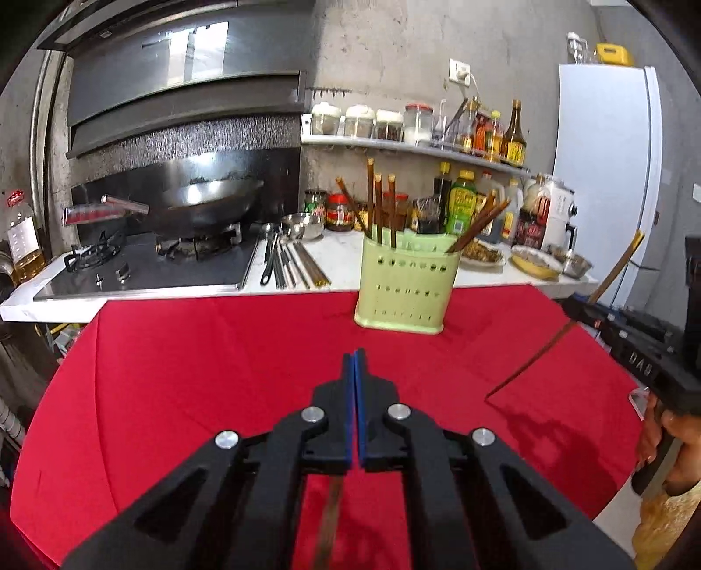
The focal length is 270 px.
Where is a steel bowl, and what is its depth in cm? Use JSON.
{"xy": [298, 226], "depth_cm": 70.0}
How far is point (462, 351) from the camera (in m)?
0.370
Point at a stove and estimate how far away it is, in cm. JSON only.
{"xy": [122, 266], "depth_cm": 45.3}
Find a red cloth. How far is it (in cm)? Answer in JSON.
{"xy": [154, 376], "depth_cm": 27.2}
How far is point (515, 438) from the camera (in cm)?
23.6
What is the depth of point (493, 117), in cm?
67.1
